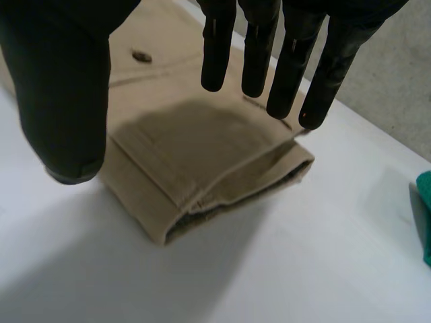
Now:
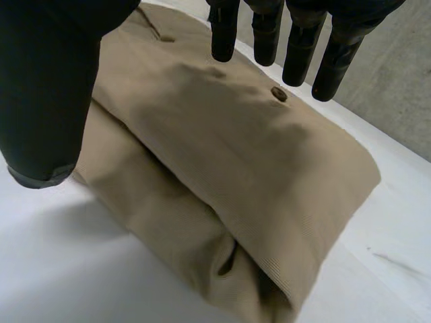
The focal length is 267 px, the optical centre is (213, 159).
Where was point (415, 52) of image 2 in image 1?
out of view
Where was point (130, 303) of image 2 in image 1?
out of view
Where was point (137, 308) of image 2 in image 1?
out of view
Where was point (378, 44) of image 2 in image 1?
out of view
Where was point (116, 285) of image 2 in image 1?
out of view
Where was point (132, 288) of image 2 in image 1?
out of view
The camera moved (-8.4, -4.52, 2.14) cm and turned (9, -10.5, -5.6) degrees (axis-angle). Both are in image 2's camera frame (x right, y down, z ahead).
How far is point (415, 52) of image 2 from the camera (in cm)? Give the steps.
Match in image 1: out of view, so can't triangulate
Depth by eye ~ 57.1 cm
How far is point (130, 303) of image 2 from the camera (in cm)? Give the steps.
Match in image 1: out of view, so can't triangulate
Depth by eye ~ 11.0 cm
